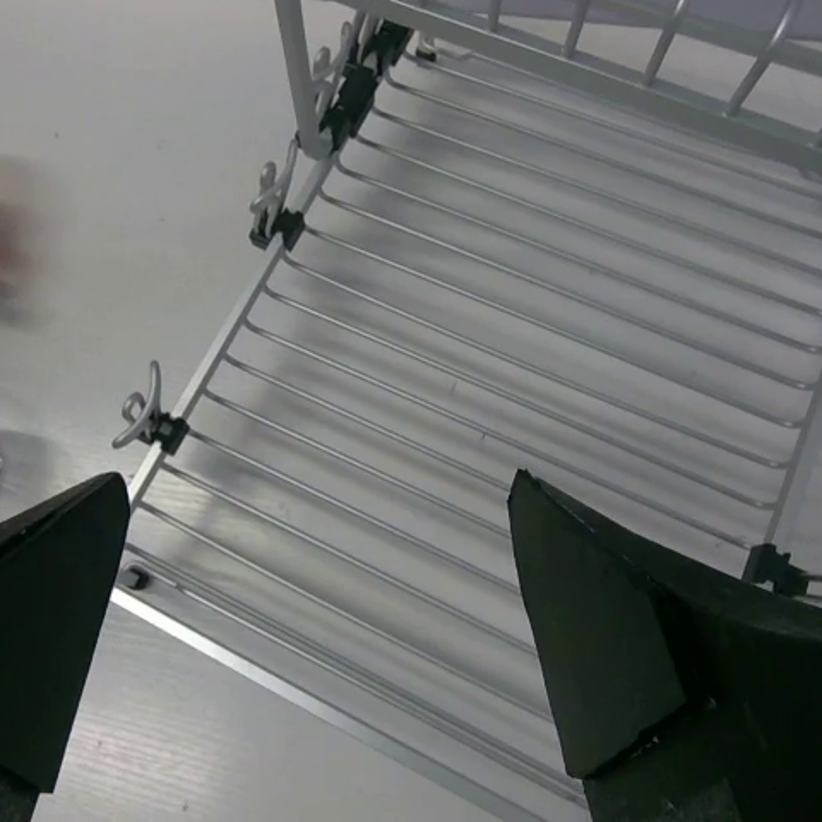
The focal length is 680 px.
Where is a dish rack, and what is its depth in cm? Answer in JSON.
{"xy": [555, 261], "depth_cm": 43.9}
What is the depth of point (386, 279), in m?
0.45
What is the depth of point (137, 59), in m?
0.52
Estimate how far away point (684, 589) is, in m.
0.08
